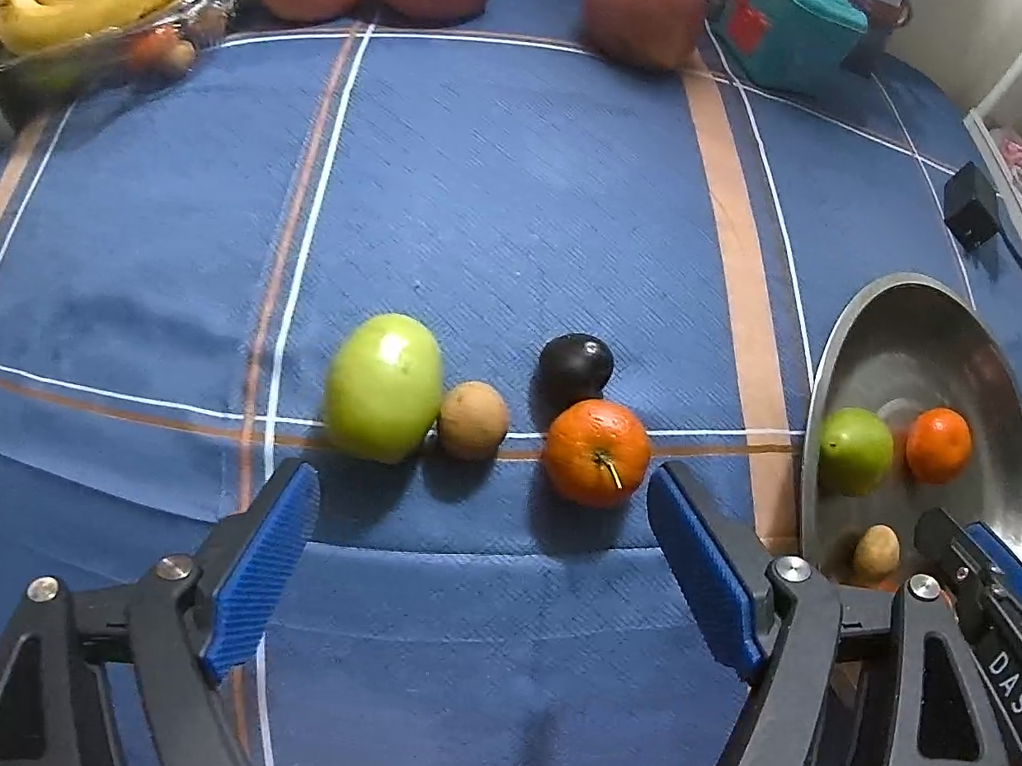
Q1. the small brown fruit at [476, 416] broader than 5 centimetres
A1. No

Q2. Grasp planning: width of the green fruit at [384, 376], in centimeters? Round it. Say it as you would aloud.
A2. Four centimetres

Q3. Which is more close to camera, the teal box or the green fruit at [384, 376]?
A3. The green fruit

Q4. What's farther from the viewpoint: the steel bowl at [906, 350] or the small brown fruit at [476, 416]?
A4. The steel bowl

